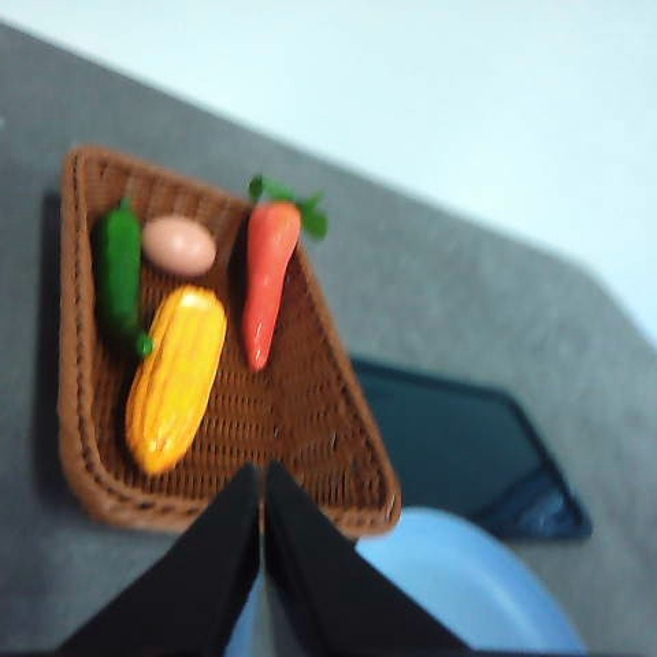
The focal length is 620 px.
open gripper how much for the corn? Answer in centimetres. The real width of the corn is roughly 4.2 centimetres.
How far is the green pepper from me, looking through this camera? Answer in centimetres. The camera is separated from the green pepper by 43.7 centimetres.
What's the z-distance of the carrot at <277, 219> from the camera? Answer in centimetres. The z-distance from the camera to the carrot at <277, 219> is 48.7 centimetres.
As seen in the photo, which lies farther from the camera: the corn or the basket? Comparing the basket and the corn, the more distant object is the basket.
